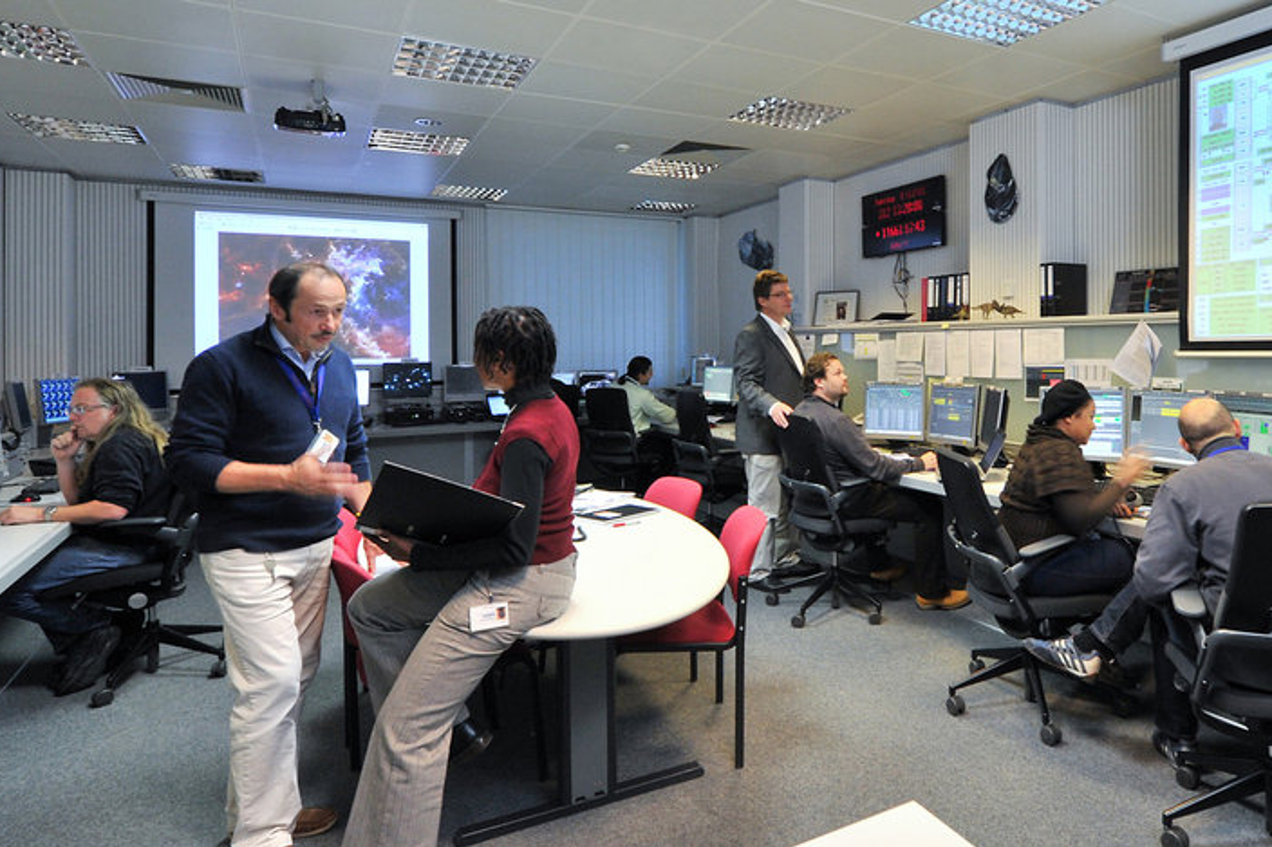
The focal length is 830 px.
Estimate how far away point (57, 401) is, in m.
5.418
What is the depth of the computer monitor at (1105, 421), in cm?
362.5
